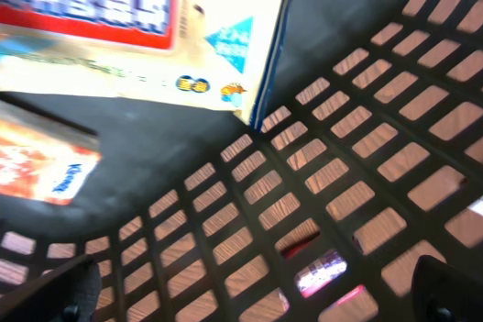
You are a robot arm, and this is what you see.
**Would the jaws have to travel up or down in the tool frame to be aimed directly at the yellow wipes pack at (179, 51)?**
Up

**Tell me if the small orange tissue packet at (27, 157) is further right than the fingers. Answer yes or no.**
No

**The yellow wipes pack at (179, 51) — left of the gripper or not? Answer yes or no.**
Yes

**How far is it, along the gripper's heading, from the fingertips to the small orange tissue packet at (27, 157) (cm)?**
8.3 cm

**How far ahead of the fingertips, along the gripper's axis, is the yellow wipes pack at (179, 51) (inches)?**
3.8 in

